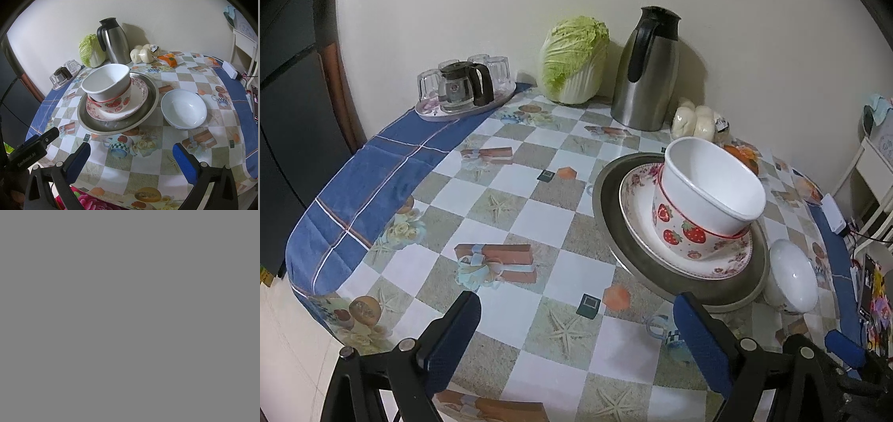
1. Estimate how far from the lens the floral plate @ <140, 96> is.
11 inches.
2. Quick check: how far is the strawberry bowl @ <116, 105> from the cabbage @ <91, 51>?
17 inches.
3. the camera and the plain white bowl @ <106, 84> less than 7.8 inches apart? (yes/no)
No.
4. How much distance separates the camera from the cabbage @ <91, 51>?
17 inches.
5. I want the one farther from the camera, the grey metal plate @ <149, 111> or the steel thermos jug @ <115, 42>.
The steel thermos jug.
6. i need the depth for the spot at pixel <145, 130>
10 inches.
